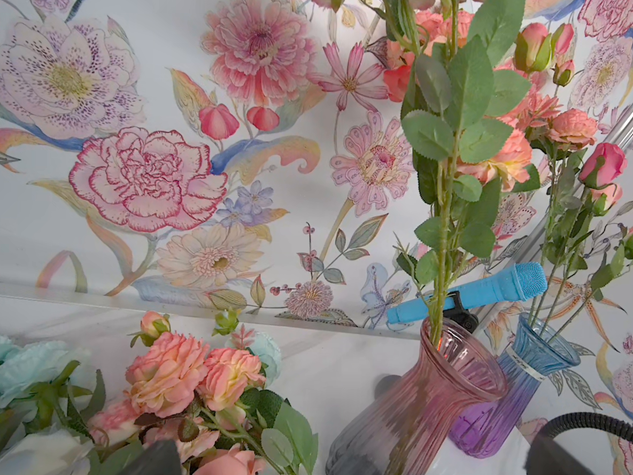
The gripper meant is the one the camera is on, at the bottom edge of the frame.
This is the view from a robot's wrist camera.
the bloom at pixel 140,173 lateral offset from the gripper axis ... left 24.8 cm
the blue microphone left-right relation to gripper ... right
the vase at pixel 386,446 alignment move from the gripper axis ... right 3.2 cm, then down 24.2 cm
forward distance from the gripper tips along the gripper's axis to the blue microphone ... 34.2 cm
